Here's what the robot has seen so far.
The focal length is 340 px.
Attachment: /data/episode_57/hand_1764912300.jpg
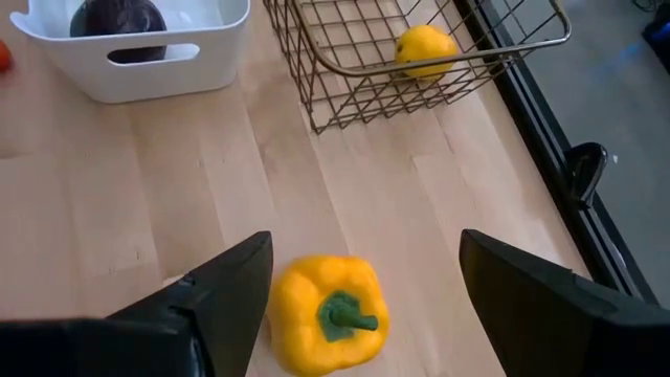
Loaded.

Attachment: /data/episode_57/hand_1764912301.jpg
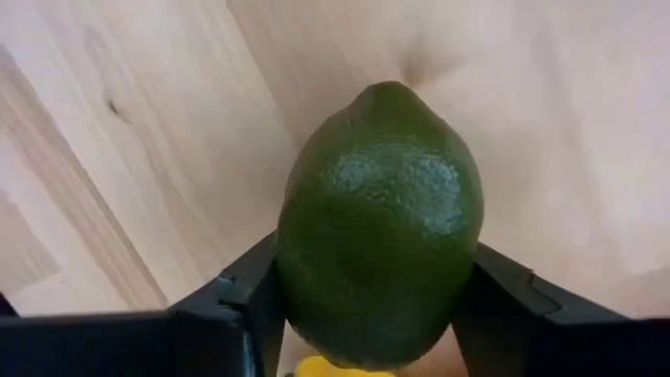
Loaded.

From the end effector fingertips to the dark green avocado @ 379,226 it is 41 mm.
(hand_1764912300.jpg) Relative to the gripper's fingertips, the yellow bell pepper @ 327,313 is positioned 15 mm to the left, 79 mm down and 62 mm forward.
